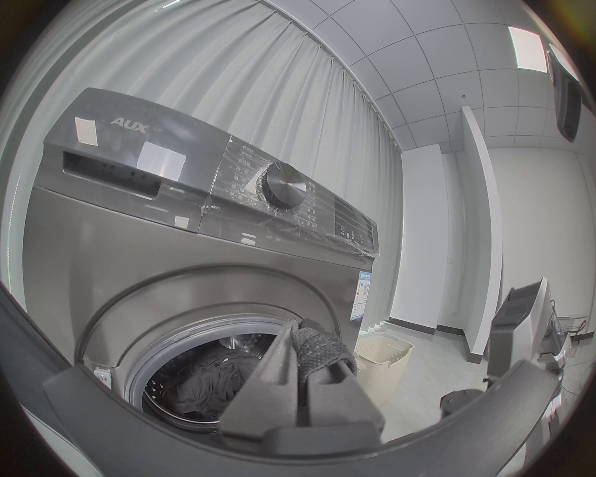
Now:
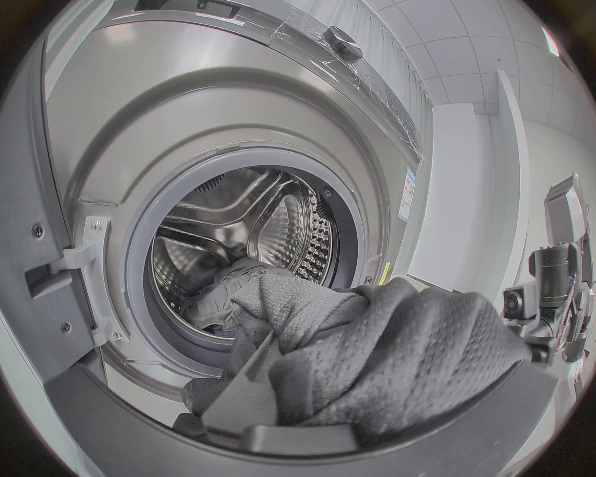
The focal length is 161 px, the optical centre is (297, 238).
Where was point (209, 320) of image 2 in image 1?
[188, 407]
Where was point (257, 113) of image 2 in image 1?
[199, 299]
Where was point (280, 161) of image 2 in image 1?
[225, 334]
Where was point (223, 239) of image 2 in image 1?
hidden
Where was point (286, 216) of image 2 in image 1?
hidden
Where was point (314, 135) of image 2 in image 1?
[254, 298]
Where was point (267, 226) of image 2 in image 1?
hidden
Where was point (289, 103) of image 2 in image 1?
[227, 280]
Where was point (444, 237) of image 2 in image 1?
[421, 277]
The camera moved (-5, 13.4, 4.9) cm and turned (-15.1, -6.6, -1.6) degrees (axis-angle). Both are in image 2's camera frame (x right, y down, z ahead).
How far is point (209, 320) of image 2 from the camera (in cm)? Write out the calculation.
In image 1: (188, 407)
Lens distortion: too large to triangulate
Estimated depth ~ 25.4 cm
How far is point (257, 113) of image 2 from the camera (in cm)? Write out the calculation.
In image 1: (199, 299)
Lens distortion: too large to triangulate
Estimated depth ~ 12.3 cm
